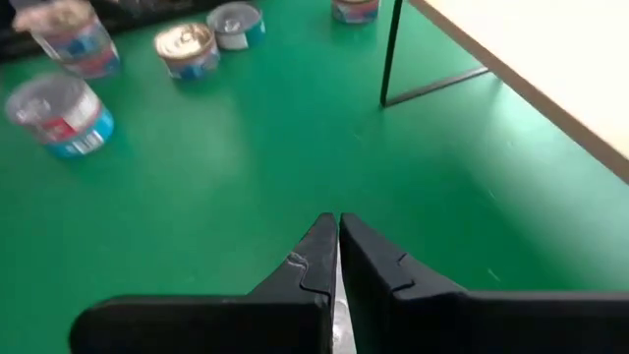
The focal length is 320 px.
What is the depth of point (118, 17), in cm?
53.7
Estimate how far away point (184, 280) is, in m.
0.293
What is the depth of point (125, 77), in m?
0.477
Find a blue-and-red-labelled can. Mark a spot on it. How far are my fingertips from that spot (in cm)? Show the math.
Where the fingertips would meet: pixel (343, 229), depth ≈ 10.9 cm
Blue-and-red-labelled can: pixel (55, 107), depth ≈ 35.1 cm
Forward = object depth - fingertip depth = 35.1 - 10.9 = 24.2 cm
Right of the fingertips ≈ -29.5 cm
Down from the fingertips ≈ -9.3 cm
Straight-line distance = sqrt(forward^2 + right^2 + down^2) = sqrt(24.2^2 + (-29.5)^2 + (-9.3)^2) = 39.3 cm
